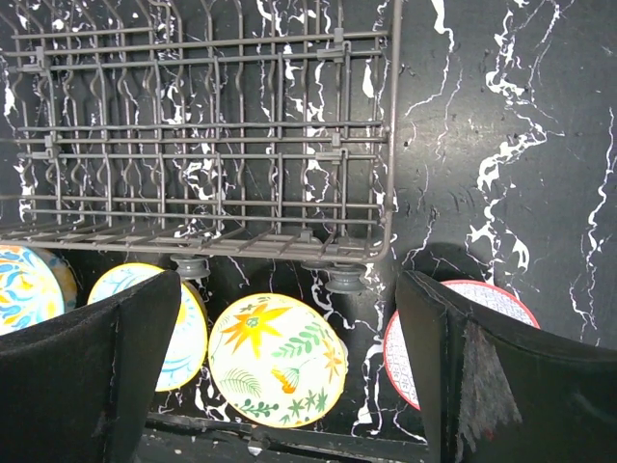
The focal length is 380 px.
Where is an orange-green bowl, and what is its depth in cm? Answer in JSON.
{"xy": [278, 360], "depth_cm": 37.2}
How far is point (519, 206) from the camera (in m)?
0.315
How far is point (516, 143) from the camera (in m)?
0.307
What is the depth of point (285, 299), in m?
0.311
